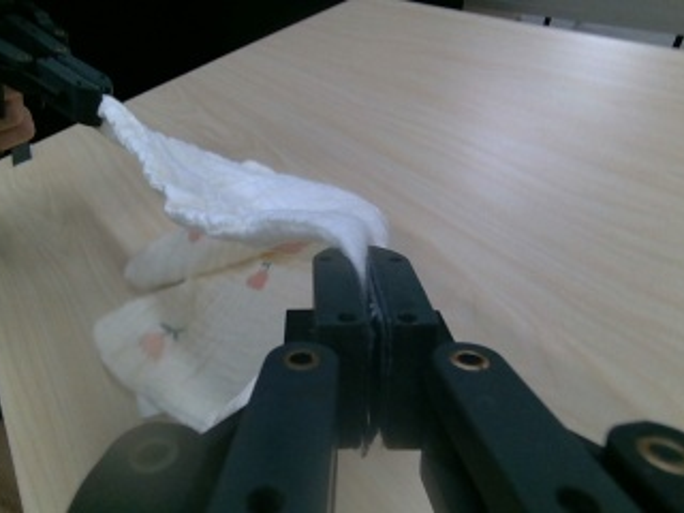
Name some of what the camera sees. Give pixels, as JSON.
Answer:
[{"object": "cloth", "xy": [238, 197]}]

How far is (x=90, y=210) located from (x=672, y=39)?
1.865m

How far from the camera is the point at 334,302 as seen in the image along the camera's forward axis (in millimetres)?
83

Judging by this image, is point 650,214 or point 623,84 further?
point 623,84

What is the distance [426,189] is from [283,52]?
34.6cm

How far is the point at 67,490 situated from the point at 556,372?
0.814 ft

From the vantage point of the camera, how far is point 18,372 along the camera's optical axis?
0.278 m

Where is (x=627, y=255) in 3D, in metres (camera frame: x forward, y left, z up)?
(0.276, -0.164, 0.001)

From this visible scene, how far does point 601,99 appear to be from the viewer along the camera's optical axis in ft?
1.288

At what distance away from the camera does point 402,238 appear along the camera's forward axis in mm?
312

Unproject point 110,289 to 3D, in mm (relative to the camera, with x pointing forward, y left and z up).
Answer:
(319, 165, -24)

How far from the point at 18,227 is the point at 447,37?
0.483 m

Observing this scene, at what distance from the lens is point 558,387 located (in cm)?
22.5

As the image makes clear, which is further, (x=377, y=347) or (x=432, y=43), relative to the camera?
(x=432, y=43)

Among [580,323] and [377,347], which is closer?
[377,347]

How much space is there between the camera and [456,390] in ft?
0.209

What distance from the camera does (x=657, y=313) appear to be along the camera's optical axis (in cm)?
24.6

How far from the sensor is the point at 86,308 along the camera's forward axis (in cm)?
30.9
